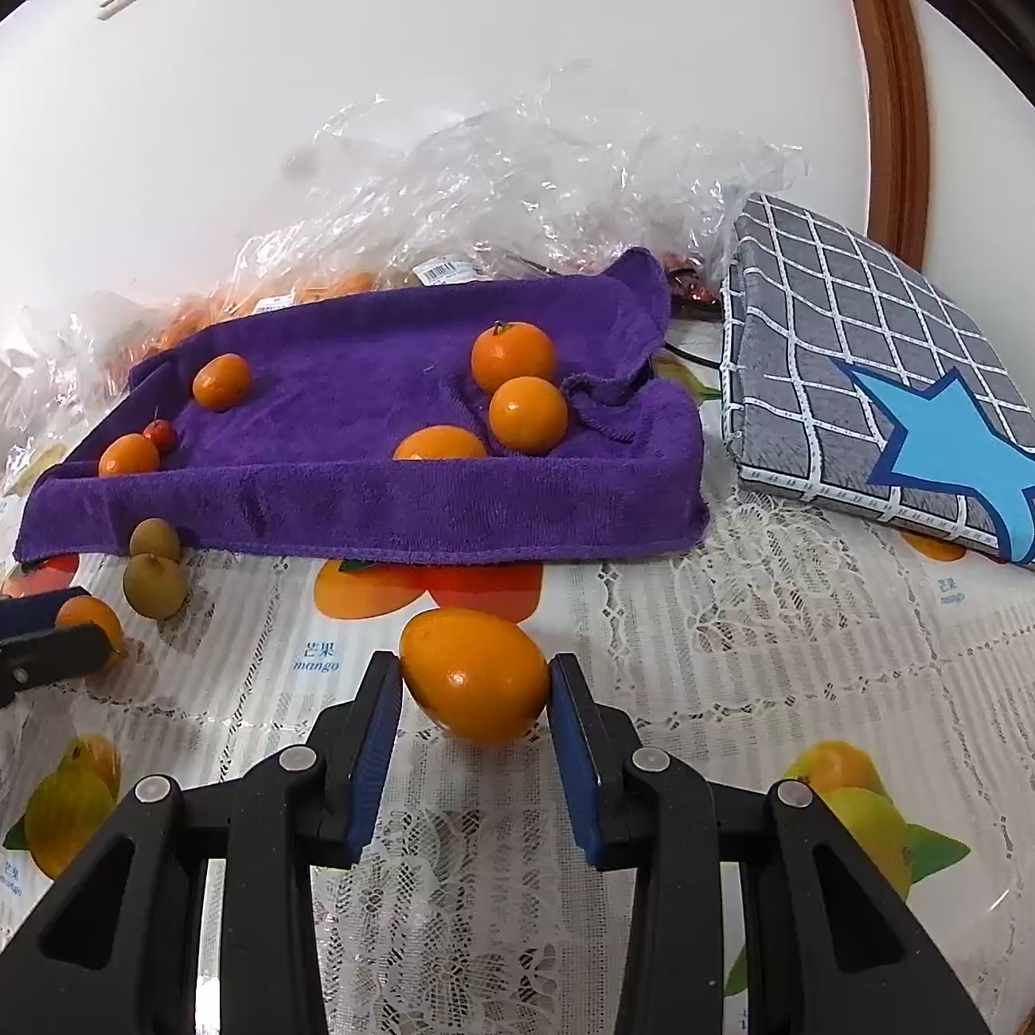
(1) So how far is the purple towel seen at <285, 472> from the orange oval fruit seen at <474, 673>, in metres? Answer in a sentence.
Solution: It comes to 0.106 m.
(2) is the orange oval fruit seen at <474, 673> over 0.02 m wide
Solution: yes
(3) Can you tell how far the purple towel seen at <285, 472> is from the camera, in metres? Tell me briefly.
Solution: Approximately 0.169 m.
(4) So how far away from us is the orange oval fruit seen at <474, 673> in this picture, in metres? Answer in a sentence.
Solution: The depth is 0.109 m.
